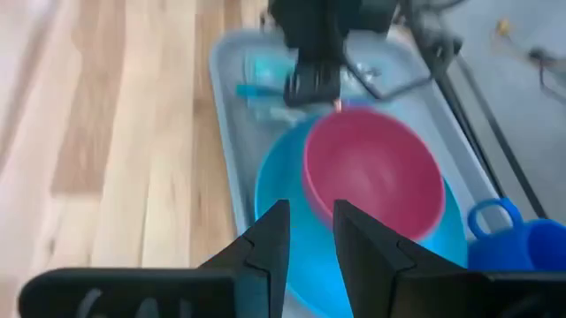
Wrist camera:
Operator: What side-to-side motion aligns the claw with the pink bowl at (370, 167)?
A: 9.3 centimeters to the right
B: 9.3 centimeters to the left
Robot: A
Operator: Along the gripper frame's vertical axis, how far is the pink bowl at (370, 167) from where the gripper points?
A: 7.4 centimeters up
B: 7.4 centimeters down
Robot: B
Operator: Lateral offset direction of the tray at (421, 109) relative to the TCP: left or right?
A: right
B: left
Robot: A
